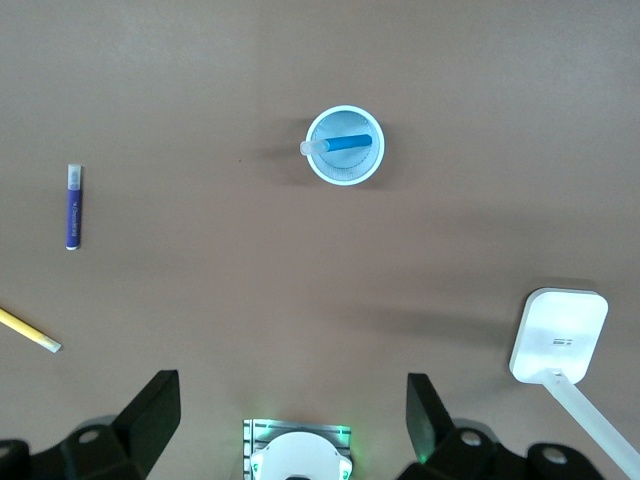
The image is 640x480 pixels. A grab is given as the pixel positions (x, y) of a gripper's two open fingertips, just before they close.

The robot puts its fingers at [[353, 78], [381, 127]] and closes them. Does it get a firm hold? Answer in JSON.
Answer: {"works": false, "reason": "finger_hits_object"}

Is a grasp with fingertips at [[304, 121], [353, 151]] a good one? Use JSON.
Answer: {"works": true}

